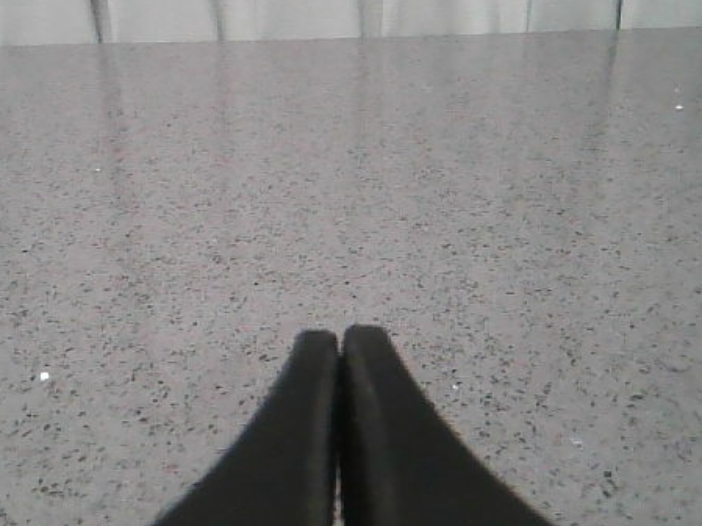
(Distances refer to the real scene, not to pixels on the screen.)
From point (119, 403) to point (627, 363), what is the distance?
0.184 m

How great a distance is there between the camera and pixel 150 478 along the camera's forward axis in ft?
0.815

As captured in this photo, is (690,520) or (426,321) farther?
(426,321)

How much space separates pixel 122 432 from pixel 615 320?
0.192 metres

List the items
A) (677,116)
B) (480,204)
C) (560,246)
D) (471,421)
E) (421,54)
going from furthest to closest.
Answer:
1. (421,54)
2. (677,116)
3. (480,204)
4. (560,246)
5. (471,421)

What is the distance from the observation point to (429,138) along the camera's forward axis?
0.497 metres

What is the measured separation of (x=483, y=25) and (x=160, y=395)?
57.1 cm

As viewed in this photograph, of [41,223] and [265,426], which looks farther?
[41,223]

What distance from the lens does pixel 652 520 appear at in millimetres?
234

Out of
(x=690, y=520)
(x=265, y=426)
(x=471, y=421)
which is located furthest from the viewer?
(x=471, y=421)

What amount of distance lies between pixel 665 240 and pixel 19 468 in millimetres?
292

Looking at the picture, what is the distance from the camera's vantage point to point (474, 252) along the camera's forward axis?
1.203ft

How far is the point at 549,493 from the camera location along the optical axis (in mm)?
242

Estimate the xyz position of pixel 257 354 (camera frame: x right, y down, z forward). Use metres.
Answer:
(-0.036, 0.035, 0.300)

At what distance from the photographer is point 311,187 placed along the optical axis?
1.419 feet

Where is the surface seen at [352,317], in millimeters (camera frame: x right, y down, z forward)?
(0, 22, 322)

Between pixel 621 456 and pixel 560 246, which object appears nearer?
pixel 621 456

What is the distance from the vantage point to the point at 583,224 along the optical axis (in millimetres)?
389

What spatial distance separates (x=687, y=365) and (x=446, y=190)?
6.74 inches

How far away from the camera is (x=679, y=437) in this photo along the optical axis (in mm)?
261

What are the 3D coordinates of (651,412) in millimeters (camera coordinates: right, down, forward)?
(101, 50, 271)

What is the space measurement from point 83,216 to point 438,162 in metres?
0.204

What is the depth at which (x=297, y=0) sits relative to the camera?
0.709m
